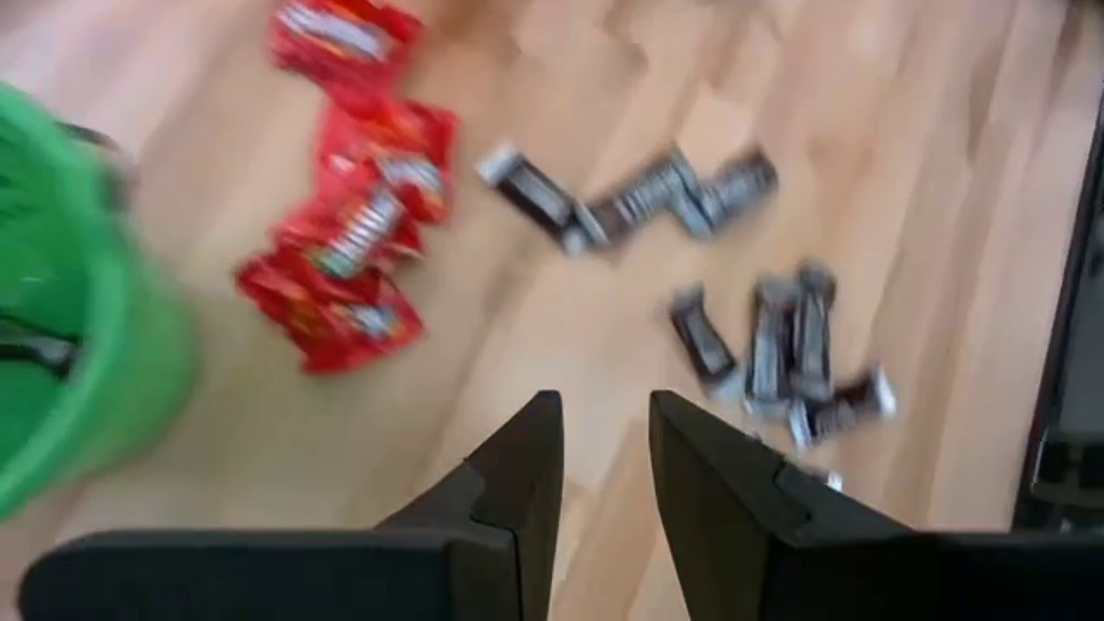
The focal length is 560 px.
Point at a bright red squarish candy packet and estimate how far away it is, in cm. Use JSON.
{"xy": [385, 144], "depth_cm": 32.7}
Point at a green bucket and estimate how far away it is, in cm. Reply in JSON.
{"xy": [106, 273], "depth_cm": 17.3}
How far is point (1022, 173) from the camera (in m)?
0.438
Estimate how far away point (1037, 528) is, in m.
0.373
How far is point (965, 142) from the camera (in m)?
0.432
